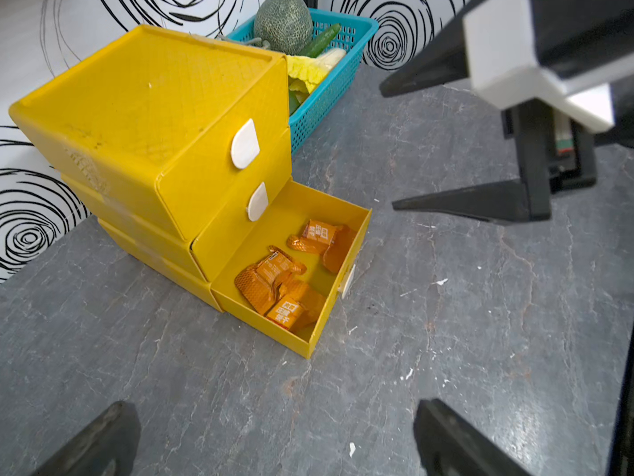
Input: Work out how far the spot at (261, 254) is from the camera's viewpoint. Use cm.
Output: Around 42.6 centimetres.
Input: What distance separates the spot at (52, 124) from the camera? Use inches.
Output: The spot at (52, 124) sits about 9.1 inches away.
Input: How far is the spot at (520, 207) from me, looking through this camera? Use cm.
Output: Estimated at 18.1 centimetres.
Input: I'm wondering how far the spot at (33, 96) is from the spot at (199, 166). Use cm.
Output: Around 19.6 centimetres.
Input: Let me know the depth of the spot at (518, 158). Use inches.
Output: The camera is 7.2 inches from the spot at (518, 158).
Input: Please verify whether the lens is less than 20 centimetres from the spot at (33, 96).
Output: no
